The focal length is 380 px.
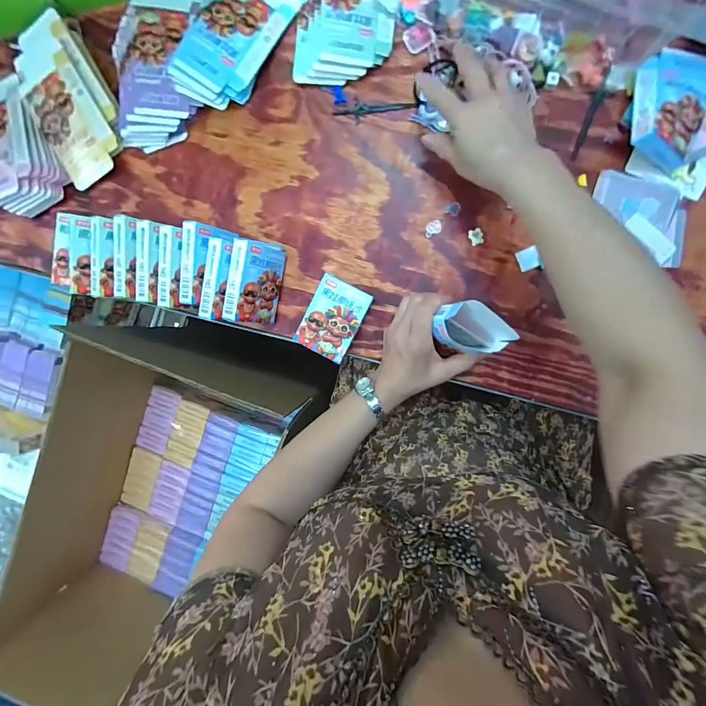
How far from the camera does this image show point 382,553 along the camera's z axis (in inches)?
9.55

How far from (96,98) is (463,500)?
600 millimetres

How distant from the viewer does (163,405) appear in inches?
30.91

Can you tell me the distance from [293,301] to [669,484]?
1.336 ft

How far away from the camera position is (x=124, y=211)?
1.628 feet

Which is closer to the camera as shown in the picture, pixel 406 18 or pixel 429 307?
pixel 429 307

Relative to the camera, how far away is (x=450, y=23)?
0.418 metres

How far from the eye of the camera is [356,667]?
0.629ft

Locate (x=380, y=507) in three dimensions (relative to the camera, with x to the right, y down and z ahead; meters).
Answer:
(0.020, 0.113, 0.271)

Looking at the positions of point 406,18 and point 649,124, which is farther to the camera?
point 406,18

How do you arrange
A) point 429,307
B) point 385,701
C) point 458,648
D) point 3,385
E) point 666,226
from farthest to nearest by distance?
point 3,385
point 666,226
point 429,307
point 458,648
point 385,701

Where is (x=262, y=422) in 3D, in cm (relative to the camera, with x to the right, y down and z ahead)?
(-19.0, 14.7, 79.0)

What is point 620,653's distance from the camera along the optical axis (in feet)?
0.585

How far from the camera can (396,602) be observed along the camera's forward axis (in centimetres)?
21.6

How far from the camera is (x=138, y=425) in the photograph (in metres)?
0.781

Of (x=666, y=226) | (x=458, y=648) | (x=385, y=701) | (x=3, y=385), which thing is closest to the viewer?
(x=385, y=701)

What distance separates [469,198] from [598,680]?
0.447 meters

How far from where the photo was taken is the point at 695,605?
176mm

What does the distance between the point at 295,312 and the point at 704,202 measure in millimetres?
496

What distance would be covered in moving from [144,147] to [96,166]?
0.067m

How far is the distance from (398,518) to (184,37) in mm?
565

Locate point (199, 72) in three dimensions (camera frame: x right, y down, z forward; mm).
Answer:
(-179, -327, 446)
